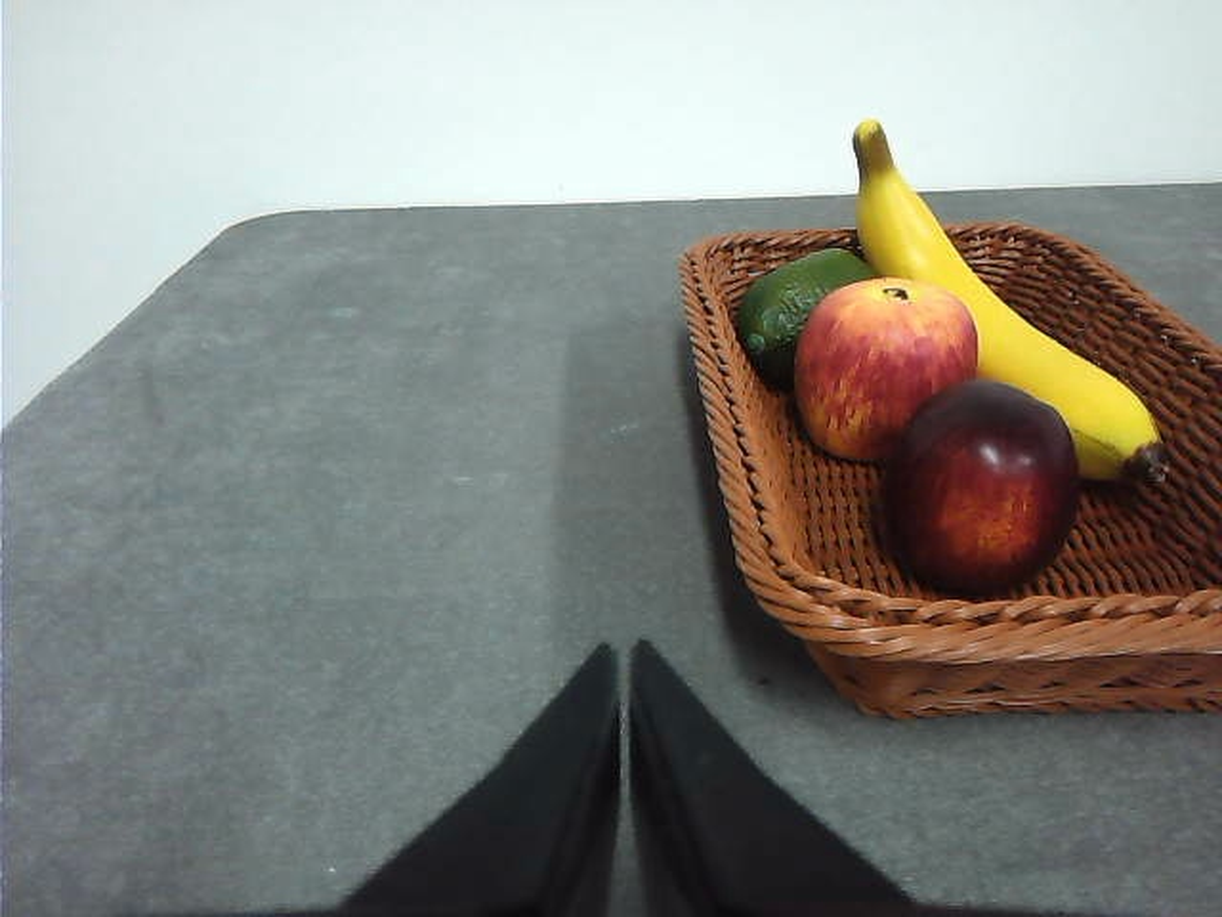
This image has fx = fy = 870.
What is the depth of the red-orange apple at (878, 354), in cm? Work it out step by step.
Actual size: about 7.4 cm
Edge pixels: (803, 423), (947, 292)
Apparent size = sqrt((947 - 803)^2 + (423 - 292)^2) = 195 px
Distance from the camera = focal length * actual size / apparent size = 870 * 7.4 / 195 = 33.0 cm
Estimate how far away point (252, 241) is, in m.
0.652
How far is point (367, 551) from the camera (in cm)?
33.4
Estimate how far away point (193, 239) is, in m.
0.709
